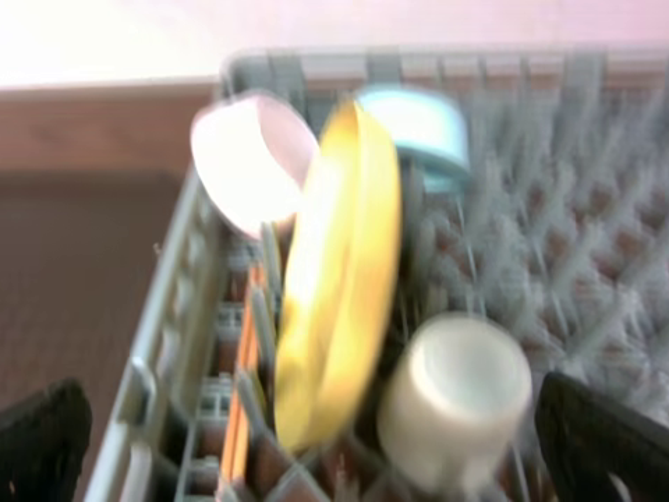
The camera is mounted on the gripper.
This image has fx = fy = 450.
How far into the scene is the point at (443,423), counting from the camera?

It's 210 mm away.

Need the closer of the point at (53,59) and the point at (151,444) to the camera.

Pretty sure it's the point at (151,444).

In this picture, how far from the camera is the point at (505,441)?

That's 216 mm.

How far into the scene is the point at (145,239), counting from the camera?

About 407 mm.

